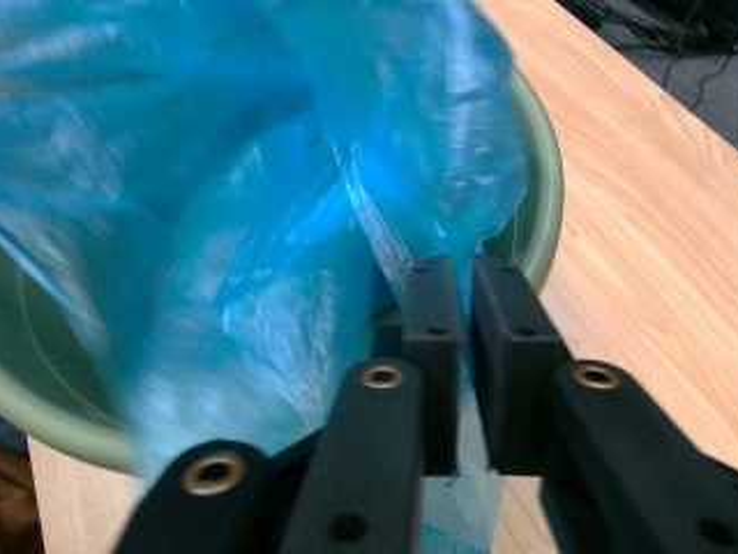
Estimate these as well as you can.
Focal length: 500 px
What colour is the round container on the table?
The round container is a muted green.

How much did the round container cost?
I can't tell from the photo.

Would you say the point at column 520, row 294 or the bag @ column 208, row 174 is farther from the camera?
The bag @ column 208, row 174, by depth.

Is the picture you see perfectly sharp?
No, it is somewhat blurry, especially around the plastic on the left.

